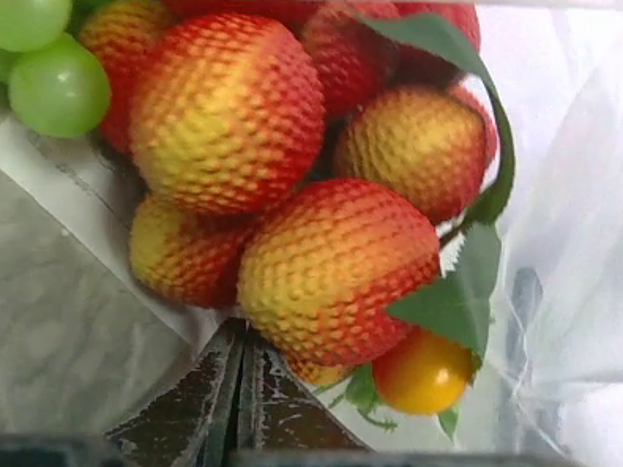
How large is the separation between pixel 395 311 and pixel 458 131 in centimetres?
3.9

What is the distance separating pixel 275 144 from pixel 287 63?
0.015m

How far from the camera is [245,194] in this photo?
11.2 cm

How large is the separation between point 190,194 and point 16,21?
43 mm

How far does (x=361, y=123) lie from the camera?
0.131 meters

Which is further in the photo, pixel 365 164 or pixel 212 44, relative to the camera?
pixel 365 164

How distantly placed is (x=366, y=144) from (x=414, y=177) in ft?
0.039

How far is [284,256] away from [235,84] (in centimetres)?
3.1

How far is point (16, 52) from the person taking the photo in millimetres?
115

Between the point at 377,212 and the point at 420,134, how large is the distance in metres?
0.020

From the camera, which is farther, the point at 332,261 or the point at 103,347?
the point at 103,347

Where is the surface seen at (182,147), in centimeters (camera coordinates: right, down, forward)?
(-2.2, -1.4, 10.4)

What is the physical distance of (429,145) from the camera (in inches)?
4.89

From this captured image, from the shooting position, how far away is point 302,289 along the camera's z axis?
0.109m

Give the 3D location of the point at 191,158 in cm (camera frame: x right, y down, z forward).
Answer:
(-2.0, -1.3, 10.5)

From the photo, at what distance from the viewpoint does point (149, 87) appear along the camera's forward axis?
107 millimetres

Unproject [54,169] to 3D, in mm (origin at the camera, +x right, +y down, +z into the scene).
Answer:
(-58, -14, 136)

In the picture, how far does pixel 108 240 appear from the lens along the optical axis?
0.472 feet

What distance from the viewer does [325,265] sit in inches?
4.29

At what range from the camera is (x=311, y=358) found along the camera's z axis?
0.380ft
